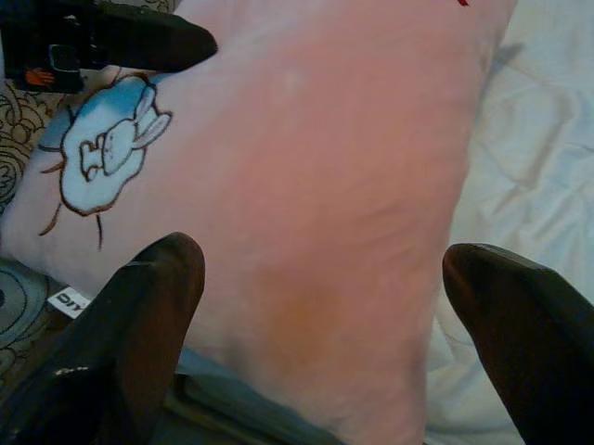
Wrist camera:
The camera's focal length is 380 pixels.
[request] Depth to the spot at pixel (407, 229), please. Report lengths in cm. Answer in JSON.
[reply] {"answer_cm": 16.7}
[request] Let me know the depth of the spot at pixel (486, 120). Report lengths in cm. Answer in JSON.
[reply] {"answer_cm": 31.2}
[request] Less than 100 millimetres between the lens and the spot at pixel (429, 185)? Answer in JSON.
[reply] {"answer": false}
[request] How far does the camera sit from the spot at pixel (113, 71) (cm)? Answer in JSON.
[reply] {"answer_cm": 22.1}
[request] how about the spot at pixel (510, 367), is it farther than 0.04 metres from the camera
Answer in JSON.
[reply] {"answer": true}
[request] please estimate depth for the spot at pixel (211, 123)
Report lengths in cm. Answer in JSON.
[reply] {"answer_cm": 19.3}
